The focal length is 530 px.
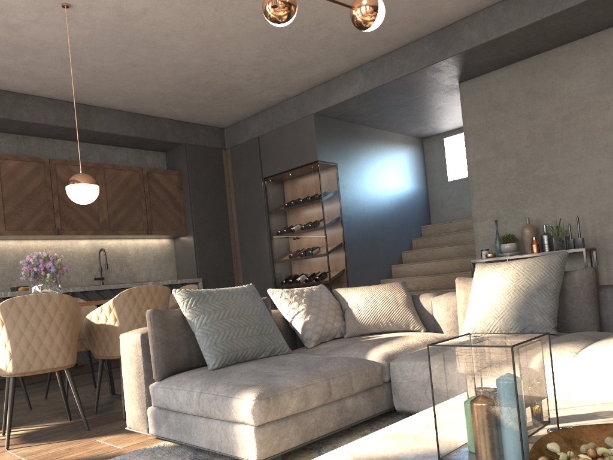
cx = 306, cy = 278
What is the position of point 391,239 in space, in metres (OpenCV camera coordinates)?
(1.16, -0.53, 7.23)

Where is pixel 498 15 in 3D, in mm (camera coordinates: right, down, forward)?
(1702, -2326, 4675)

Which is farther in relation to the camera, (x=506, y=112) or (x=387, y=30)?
(x=506, y=112)

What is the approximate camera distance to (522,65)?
17.3ft

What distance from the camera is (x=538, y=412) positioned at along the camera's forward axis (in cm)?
112

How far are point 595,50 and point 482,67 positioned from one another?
1012 millimetres

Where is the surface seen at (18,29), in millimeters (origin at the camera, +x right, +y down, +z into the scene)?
(-2371, -2046, 4349)

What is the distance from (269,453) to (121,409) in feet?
6.41

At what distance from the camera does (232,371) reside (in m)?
2.41

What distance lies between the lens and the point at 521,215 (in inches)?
212

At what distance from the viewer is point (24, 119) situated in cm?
562

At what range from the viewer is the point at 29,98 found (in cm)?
567

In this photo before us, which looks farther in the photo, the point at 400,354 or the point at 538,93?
the point at 538,93

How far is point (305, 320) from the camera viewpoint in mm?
3207

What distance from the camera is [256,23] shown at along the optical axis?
4.64 meters

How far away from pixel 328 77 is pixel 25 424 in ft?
15.2

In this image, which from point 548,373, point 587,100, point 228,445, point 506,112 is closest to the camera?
point 548,373

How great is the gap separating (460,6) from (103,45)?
321cm

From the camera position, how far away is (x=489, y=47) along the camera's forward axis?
490 cm

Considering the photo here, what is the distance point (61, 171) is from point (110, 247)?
3.68 ft

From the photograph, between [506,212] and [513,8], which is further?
[506,212]

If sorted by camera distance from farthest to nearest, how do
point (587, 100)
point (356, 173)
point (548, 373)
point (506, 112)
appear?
point (356, 173) → point (506, 112) → point (587, 100) → point (548, 373)

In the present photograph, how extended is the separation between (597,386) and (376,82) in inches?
176
